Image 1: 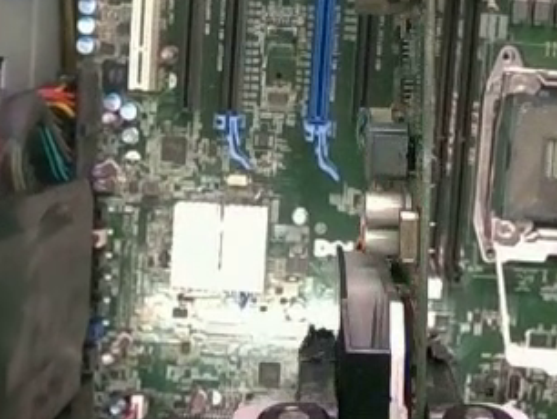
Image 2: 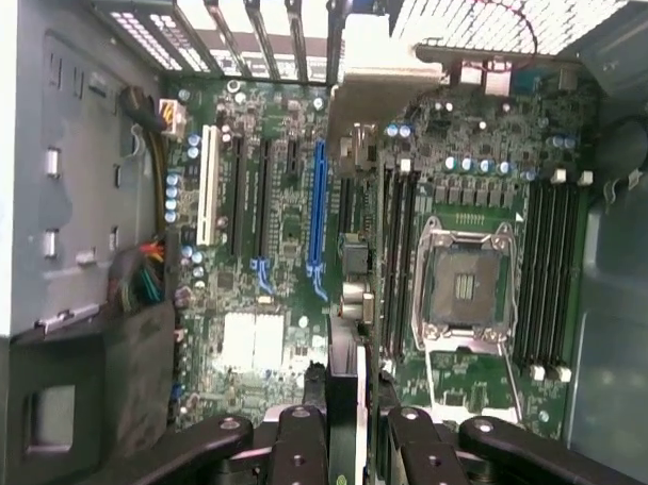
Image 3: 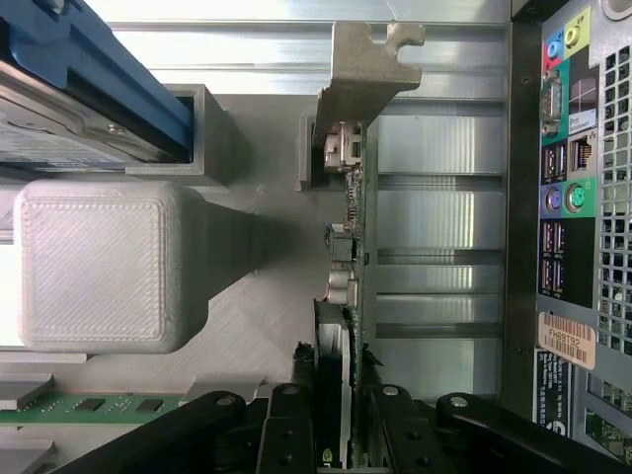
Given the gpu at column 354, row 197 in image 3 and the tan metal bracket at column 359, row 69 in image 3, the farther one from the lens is the gpu.
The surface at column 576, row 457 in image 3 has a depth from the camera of 7.7 centimeters.
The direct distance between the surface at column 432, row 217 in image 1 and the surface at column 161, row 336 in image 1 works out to 14.3 centimeters.
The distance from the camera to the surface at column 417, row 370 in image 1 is 12.6 centimeters.
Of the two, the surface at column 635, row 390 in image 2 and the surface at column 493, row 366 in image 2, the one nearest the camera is the surface at column 635, row 390 in image 2.
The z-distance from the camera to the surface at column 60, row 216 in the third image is 6.1 centimeters.
